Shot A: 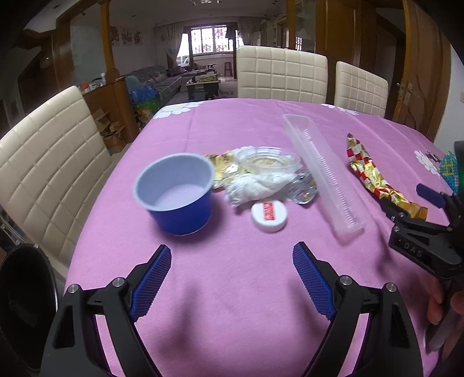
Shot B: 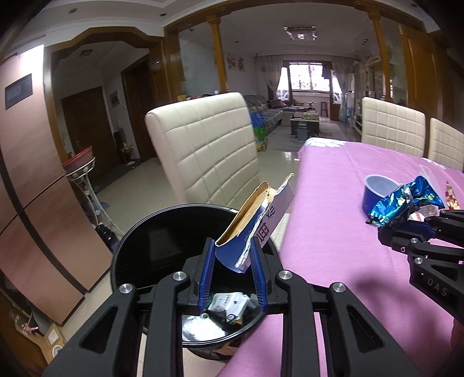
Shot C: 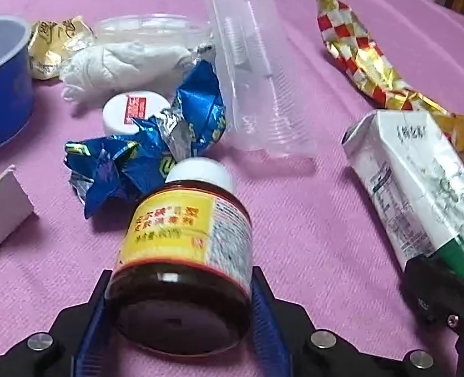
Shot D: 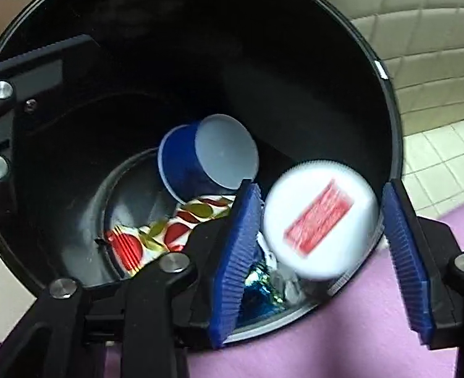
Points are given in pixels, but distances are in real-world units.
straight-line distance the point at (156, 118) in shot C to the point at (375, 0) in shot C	49.0 centimeters
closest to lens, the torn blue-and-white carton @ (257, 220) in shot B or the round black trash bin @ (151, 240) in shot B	The torn blue-and-white carton
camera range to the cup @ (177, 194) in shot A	19.2 centimeters
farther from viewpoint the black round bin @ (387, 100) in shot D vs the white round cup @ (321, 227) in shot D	The black round bin
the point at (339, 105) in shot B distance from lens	416.0 centimeters
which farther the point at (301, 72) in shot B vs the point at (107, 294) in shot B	The point at (301, 72) in shot B
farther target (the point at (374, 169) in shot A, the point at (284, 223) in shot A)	The point at (374, 169) in shot A
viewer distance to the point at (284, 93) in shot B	473.7 centimeters
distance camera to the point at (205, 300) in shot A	12.9 centimeters
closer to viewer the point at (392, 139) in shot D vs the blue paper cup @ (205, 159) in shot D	The point at (392, 139) in shot D
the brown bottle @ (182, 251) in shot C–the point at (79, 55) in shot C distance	14.6 centimeters
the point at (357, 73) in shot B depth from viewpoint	298.9 centimeters
